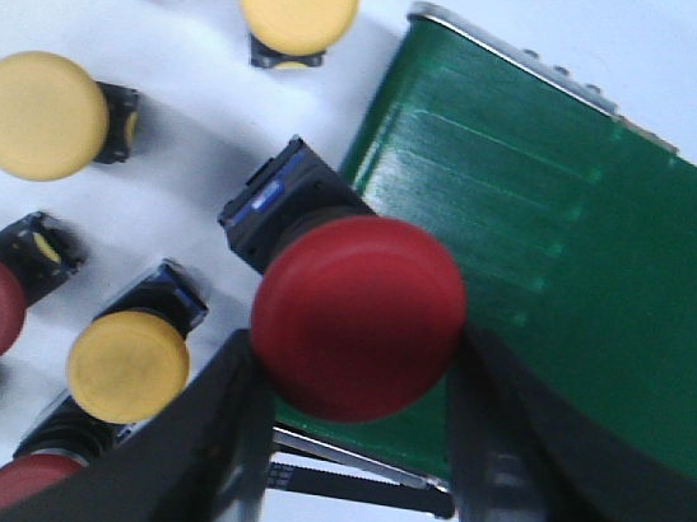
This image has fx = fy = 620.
**If the yellow button seen at (x=40, y=112) is dragged toward the red button seen at (x=359, y=313), which side of the yellow button seen at (x=40, y=112) leads, left or right?**
right

**Splitting the image with a vertical line between the red button seen at (x=359, y=313) and the yellow button seen at (x=40, y=112), is the red button seen at (x=359, y=313) in the left or right part?**
right

**Starting at the camera, which would the arm touch after the shorter straight move, the red button seen at (x=359, y=313) or the yellow button seen at (x=40, y=112)?**
the red button

